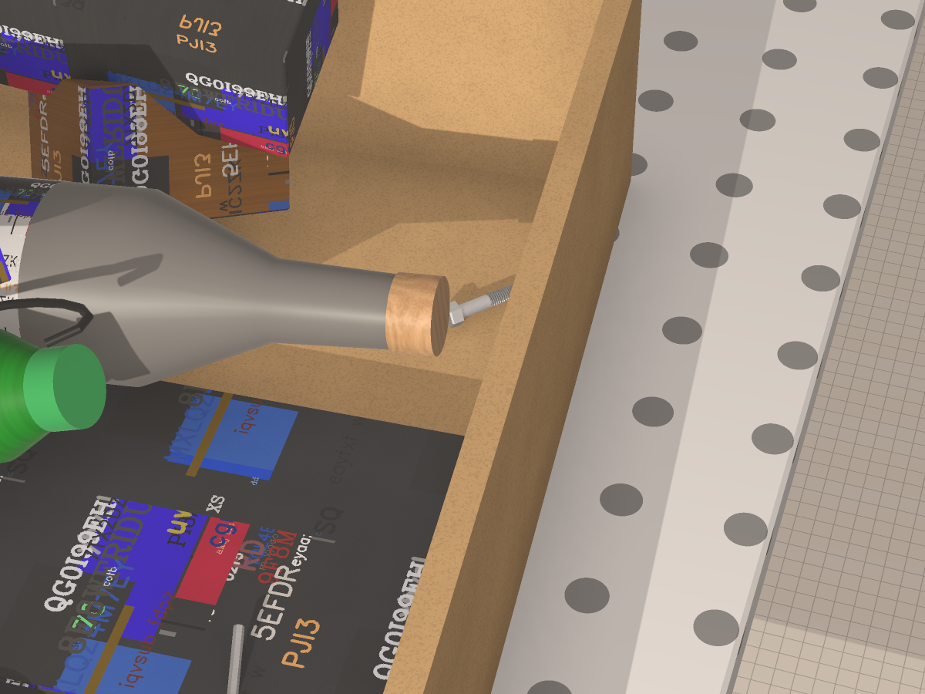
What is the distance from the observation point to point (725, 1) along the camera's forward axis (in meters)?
1.02

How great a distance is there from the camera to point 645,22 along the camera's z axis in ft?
3.32

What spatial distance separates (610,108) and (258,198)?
0.519ft

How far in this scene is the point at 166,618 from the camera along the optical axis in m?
0.72

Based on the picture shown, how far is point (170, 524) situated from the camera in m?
0.75

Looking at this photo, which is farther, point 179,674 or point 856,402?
point 856,402

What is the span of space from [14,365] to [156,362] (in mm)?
63

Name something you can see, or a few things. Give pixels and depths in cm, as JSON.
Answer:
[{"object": "bolt", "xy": [476, 305], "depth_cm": 85.6}]

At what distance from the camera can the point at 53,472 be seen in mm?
773

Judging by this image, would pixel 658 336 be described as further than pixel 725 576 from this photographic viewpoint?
Yes

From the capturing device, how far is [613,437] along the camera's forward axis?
815 mm

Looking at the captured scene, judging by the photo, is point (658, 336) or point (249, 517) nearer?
point (249, 517)

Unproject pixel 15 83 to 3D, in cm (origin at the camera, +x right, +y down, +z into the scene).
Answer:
(-18.5, -10.9, 84.3)

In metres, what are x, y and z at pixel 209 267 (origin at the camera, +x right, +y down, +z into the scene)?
(-0.093, -0.029, 0.751)

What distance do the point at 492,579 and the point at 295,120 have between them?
235 millimetres

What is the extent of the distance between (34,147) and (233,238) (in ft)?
0.48

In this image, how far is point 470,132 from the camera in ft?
3.00

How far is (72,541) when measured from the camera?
74.8 centimetres
